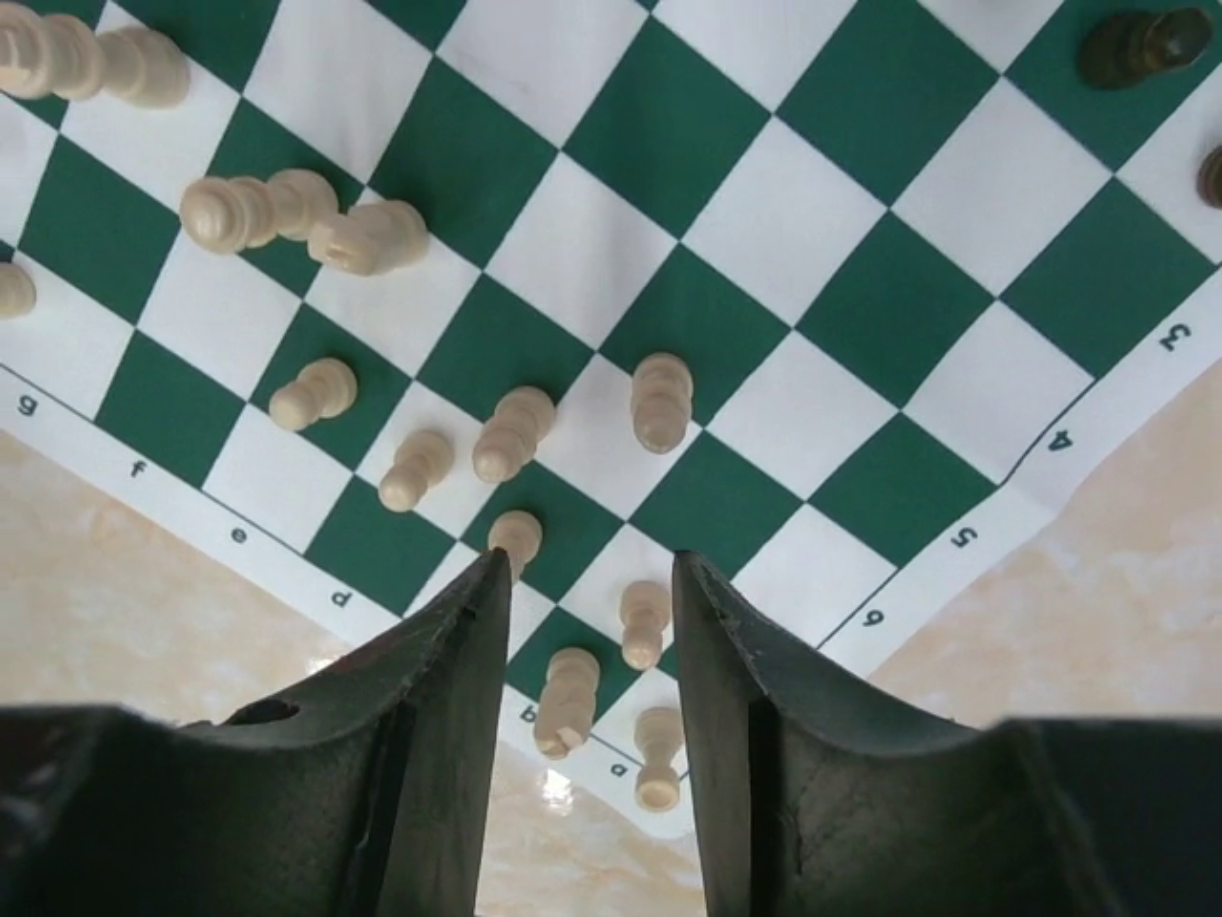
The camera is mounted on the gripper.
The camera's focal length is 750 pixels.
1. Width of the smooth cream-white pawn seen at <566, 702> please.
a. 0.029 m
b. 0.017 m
b.
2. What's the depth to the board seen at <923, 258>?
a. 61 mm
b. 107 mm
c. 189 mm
c.
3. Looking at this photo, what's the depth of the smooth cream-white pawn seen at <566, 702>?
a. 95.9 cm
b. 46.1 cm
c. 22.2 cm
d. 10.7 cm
c.
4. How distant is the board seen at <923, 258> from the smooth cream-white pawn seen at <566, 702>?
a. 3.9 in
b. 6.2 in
b.
